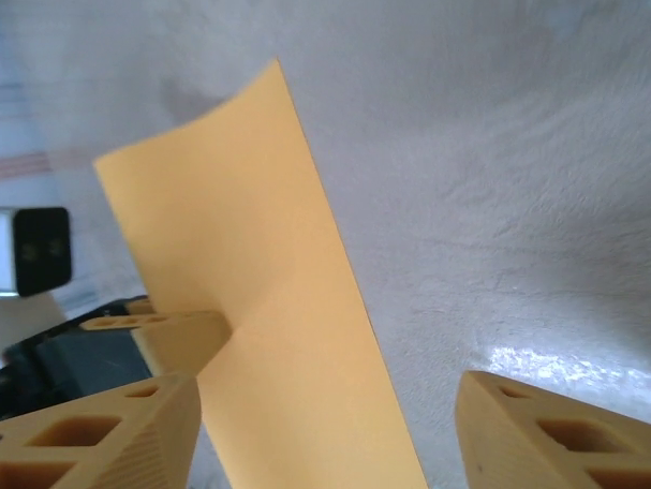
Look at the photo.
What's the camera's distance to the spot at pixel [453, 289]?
Roughly 5.0 in

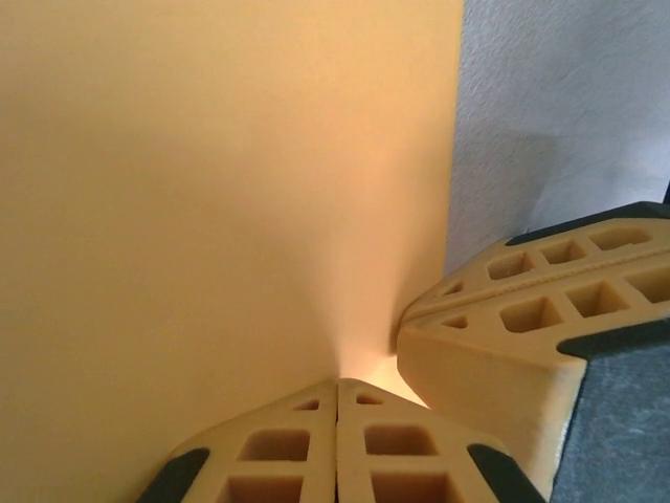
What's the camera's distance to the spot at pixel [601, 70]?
Roughly 4.2 in

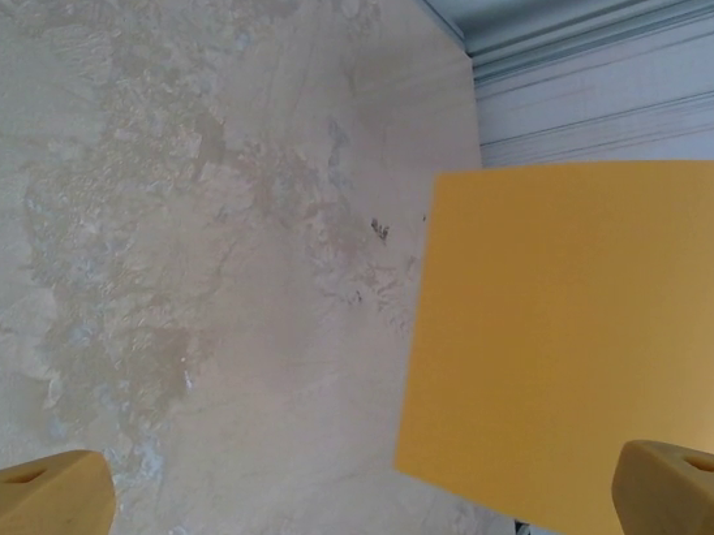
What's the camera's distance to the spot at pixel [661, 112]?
Roughly 26.4 in

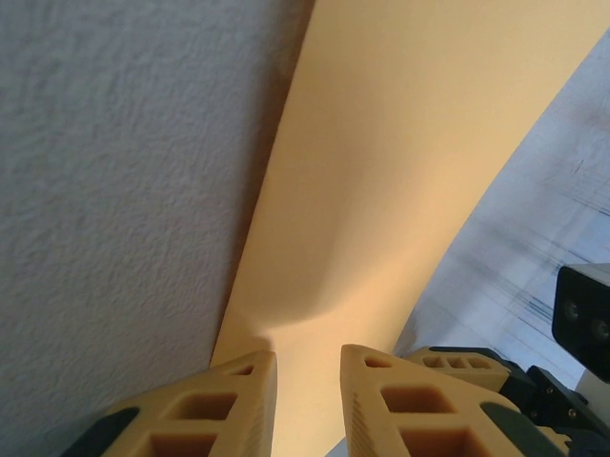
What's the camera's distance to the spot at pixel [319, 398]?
Roughly 5.3 in

